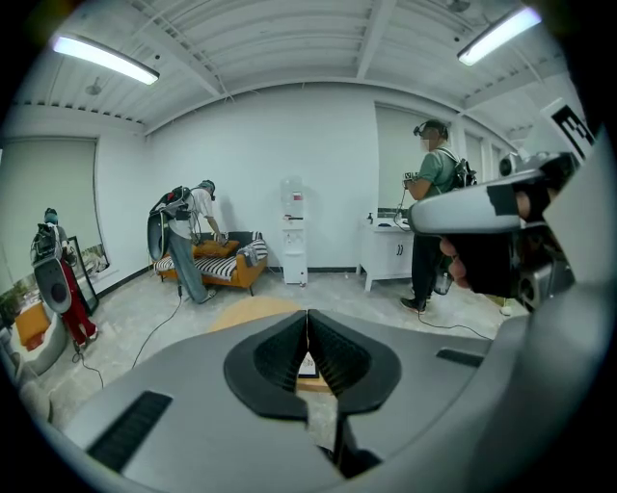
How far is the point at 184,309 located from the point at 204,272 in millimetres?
477

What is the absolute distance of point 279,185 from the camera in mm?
1758

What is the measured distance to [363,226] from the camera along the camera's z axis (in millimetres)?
1746

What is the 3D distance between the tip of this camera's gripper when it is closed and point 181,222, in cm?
149.7

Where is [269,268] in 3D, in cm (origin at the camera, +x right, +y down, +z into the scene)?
(-55.9, 36.5, 208.3)

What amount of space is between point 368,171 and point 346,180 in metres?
0.322

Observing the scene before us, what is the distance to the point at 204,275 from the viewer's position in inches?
57.07

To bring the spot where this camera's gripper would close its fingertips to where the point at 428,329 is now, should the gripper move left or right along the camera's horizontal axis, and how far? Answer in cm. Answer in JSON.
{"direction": "right", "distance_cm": 106.9}

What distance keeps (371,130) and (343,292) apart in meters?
2.098

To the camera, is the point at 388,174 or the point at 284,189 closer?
the point at 284,189

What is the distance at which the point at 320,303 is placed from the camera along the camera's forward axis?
4.747ft

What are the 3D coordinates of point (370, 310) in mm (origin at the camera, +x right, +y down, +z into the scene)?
(629, 670, 1303)

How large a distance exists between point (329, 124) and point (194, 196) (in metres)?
1.761

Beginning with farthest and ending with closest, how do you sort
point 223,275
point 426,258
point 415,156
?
point 415,156
point 223,275
point 426,258

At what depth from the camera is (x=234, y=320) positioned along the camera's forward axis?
2.240ft

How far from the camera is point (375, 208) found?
1.799 meters

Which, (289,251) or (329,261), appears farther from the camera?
(329,261)

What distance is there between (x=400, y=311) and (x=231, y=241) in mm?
2209

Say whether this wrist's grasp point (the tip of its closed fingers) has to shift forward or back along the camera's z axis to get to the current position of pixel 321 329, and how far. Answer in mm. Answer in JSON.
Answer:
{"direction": "back", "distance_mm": 22}

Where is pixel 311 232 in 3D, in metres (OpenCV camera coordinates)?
(0.059, -0.146, 1.917)

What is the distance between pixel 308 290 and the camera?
66.05 inches

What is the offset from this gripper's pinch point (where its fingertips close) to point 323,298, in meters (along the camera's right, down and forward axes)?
(0.168, 0.548, 1.423)

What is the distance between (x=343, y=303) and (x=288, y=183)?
1414 mm

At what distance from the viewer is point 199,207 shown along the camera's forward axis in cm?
121.0

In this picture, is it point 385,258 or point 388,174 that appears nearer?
point 385,258

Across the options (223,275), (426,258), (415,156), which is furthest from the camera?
(415,156)

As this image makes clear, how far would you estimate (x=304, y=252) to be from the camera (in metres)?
1.680
